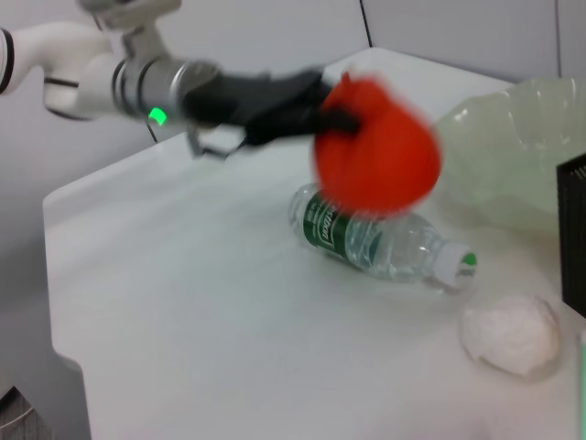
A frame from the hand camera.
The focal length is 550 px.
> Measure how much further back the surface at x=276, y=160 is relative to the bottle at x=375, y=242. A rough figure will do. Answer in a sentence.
The extra depth of the surface at x=276, y=160 over the bottle at x=375, y=242 is 0.28 m.
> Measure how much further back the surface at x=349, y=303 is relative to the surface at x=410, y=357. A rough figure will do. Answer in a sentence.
The extra depth of the surface at x=349, y=303 over the surface at x=410, y=357 is 0.06 m.
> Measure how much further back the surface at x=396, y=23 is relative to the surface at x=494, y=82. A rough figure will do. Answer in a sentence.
The extra depth of the surface at x=396, y=23 over the surface at x=494, y=82 is 0.17 m.
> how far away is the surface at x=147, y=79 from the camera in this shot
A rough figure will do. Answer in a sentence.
From the look of it, the surface at x=147, y=79 is 0.45 m from the camera.
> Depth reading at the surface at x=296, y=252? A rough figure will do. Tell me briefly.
The surface at x=296, y=252 is at a depth of 0.54 m.
